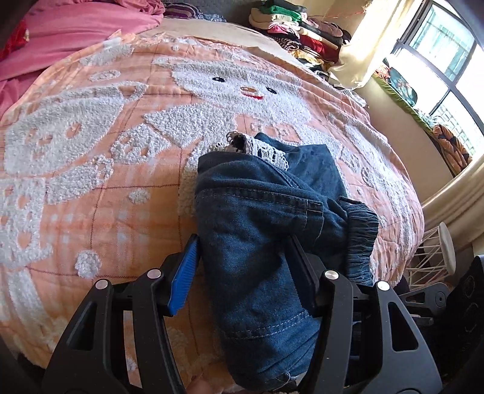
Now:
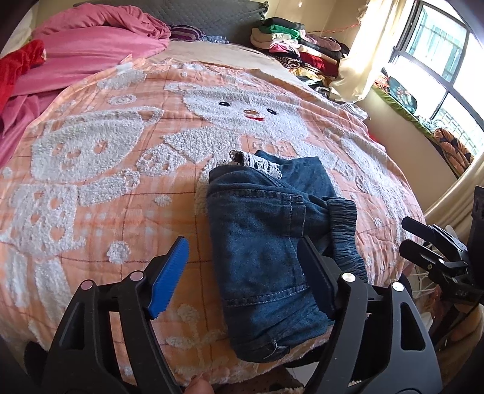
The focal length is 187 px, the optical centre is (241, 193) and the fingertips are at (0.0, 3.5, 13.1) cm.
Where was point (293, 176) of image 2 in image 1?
[299, 166]
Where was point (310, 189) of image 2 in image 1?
[319, 183]
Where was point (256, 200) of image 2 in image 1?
[262, 206]
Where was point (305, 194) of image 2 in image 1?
[324, 198]
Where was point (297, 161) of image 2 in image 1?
[304, 149]
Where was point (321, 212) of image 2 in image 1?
[340, 226]
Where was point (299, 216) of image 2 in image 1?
[314, 230]
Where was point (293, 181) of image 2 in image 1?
[299, 173]
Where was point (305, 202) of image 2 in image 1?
[325, 211]
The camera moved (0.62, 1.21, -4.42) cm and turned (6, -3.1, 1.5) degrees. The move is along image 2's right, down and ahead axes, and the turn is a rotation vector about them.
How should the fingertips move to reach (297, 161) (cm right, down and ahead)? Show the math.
Same point in image 1: (304, 149)
Lens distortion: too large to triangulate
Depth ~ 24.8 cm
Right of the camera ~ 7.7 cm
Down from the camera ~ -4.5 cm
From the fingertips = (right, down, depth) - fingertips = (7.7, -4.5, 24.8) - (0.0, 3.5, 13.1) = (7.7, -8.0, 11.7) cm
Between the fingers? no
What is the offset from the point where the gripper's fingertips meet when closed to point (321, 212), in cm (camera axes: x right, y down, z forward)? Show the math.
Same point in image 1: (340, 226)
Lens distortion: too large to triangulate
Depth ~ 17.3 cm
Right of the camera ~ 8.0 cm
Down from the camera ~ 1.9 cm
From the fingertips = (right, down, depth) - fingertips = (8.0, 1.9, 17.3) - (0.0, 3.5, 13.1) = (8.0, -1.6, 4.2) cm
Between the fingers? no
